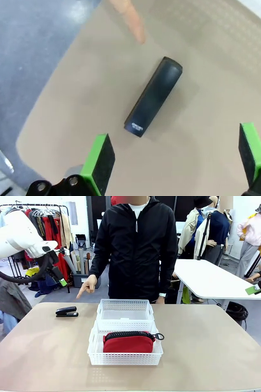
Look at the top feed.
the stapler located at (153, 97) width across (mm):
30
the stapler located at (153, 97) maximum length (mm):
113
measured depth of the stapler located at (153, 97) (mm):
297
